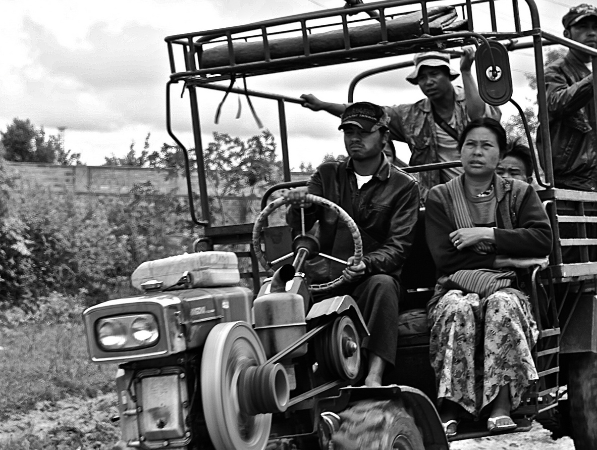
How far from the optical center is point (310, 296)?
15.1 ft

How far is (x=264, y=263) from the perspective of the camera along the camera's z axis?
4.70m

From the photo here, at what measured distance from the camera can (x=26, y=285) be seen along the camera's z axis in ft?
41.0

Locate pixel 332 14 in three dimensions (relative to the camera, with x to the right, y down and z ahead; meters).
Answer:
(0.18, -1.12, 5.12)

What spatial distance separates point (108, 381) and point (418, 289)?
394cm

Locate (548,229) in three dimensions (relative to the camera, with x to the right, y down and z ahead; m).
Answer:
(1.34, 0.02, 5.17)

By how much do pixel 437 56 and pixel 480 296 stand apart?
6.30 feet

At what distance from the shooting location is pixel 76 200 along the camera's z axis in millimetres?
14658

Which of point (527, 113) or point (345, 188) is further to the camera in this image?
point (527, 113)

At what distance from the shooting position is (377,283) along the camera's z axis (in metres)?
4.86

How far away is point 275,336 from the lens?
4226mm

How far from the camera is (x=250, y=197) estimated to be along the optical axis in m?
10.7

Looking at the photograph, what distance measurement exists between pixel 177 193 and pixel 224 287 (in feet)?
35.7

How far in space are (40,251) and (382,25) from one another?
897 cm

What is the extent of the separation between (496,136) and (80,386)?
15.4 ft

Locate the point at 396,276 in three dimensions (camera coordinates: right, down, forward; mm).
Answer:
(517, 269, 5074)

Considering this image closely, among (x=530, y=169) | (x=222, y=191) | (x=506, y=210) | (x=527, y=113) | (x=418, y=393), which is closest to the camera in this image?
(x=418, y=393)

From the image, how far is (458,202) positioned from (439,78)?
1374 mm

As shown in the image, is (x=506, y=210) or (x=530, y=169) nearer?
(x=506, y=210)

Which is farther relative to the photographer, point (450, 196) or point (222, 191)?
point (222, 191)

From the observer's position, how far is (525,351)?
4.85 meters

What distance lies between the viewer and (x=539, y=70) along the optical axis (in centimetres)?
524

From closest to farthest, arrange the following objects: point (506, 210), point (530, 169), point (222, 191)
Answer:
point (506, 210) → point (530, 169) → point (222, 191)
